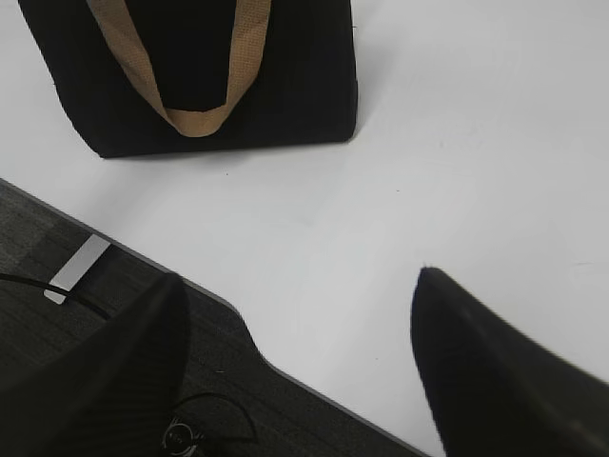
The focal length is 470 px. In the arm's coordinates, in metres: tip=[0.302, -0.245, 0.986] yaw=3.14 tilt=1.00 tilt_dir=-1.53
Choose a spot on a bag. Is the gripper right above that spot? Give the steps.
Bag: pixel (285, 86)
Spot straight below the gripper: (322, 428)
Gap right in the picture ≈ -0.017 m
Gap up in the picture ≈ 0.230 m
Picture right, in the arm's axes = (cos(yaw), sin(yaw)) = (cos(3.14), sin(3.14)) = (-1.000, 0.002)
Picture up, in the arm's axes = (-sin(yaw), cos(yaw)) = (-0.002, -1.000)
Move = gap right × picture right + gap up × picture up = -0.017 × (-1.000, 0.002) + 0.230 × (-0.002, -1.000) = (0.017, -0.230) m
Target = tip + move = (0.302, -0.245) + (0.017, -0.230) = (0.319, -0.475) m
Length of the move = √(0.017² + (-0.230)²) = 0.231 m
Lined up (within 0.02 m)? 0.231 ≥ 0.02, so no
